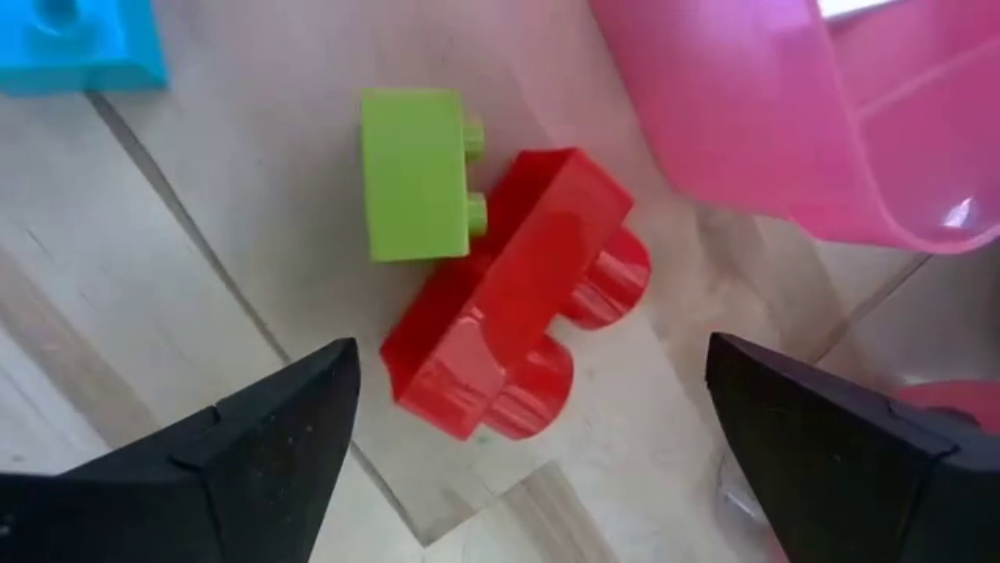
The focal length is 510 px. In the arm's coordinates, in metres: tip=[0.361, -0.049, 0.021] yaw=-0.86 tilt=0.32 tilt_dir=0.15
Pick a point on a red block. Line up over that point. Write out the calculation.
Red block: pixel (508, 338)
Where the gripper would land: (542, 359)
Error right in the picture ≈ -0.009 m
Error up in the picture ≈ 0.006 m
Picture right, in the arm's axes = (cos(yaw), sin(yaw)) = (cos(-0.86), sin(-0.86)) = (0.652, -0.758)
Picture up, in the arm's axes = (-sin(yaw), cos(yaw)) = (0.758, 0.652)
Move = error right × picture right + error up × picture up = -0.009 × (0.652, -0.758) + 0.006 × (0.758, 0.652) = (-0.001, 0.011) m
New position = tip + move = (0.361, -0.049) + (-0.001, 0.011) = (0.360, -0.038) m
Distance to move = √((-0.001)² + 0.011²) = 0.011 m
Lined up already (within 0.02 m)? 0.011 < 0.02, so yes
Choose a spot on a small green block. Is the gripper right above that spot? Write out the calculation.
Small green block: pixel (416, 172)
Where the gripper would land: (542, 359)
Error right in the picture ≈ -0.027 m
Error up in the picture ≈ 0.039 m
Picture right, in the arm's axes = (cos(yaw), sin(yaw)) = (cos(-0.86), sin(-0.86)) = (0.652, -0.758)
Picture up, in the arm's axes = (-sin(yaw), cos(yaw)) = (0.758, 0.652)
Move = error right × picture right + error up × picture up = -0.027 × (0.652, -0.758) + 0.039 × (0.758, 0.652) = (0.012, 0.046) m
New position = tip + move = (0.361, -0.049) + (0.012, 0.046) = (0.373, -0.003) m
Distance to move = √(0.012² + 0.046²) = 0.048 m
Lined up (within 0.02 m)? 0.048 ≥ 0.02, so no
